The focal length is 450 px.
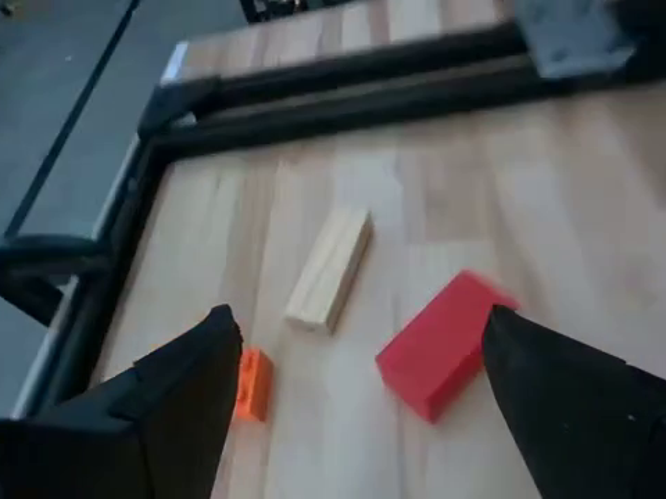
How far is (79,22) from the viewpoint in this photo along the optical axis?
9.503 ft

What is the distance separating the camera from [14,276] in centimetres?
28.0

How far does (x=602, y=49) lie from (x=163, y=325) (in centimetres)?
32.4

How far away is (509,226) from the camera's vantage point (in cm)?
25.4

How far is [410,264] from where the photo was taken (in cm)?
25.4

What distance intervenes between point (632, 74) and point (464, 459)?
0.863 feet

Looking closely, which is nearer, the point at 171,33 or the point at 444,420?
the point at 444,420

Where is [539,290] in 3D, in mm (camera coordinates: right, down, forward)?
(103, 21, 228)

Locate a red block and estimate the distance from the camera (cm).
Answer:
[443, 341], 19.2 cm

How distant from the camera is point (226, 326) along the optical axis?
3.64 inches

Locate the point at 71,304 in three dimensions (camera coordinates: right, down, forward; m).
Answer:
(-0.160, 0.033, 0.267)

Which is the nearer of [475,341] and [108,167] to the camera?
[475,341]

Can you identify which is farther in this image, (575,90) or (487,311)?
(575,90)

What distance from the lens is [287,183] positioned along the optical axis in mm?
315

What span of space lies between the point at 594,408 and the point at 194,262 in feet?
0.841

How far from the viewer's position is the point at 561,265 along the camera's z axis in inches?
9.18

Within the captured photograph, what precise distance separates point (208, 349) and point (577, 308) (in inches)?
7.72

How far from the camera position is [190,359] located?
0.076 meters
